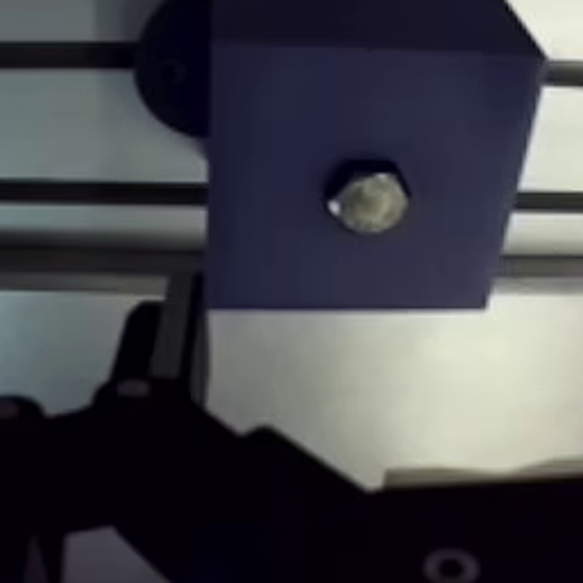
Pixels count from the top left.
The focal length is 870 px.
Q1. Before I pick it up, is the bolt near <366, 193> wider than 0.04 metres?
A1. no

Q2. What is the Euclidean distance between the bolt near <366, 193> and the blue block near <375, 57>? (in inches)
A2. Looks like 1.3 inches.

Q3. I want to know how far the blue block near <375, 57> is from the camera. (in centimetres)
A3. Depth: 18.4 centimetres.

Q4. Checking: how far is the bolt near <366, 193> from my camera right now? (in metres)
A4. It's about 0.198 metres away.

